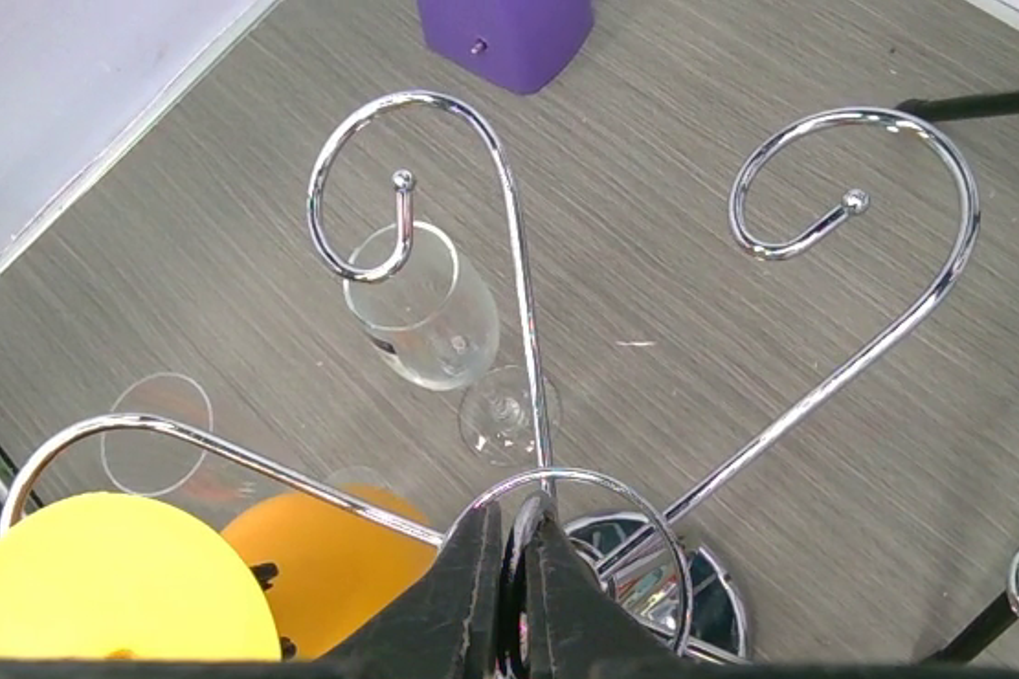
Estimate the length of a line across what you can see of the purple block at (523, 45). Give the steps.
True size ≈ 11.3 cm
Edges: (430, 45), (579, 45)
Size in pixels = 579 - 430 = 149 px
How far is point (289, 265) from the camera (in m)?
0.588
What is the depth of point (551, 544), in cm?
12.4
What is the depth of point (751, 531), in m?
0.478
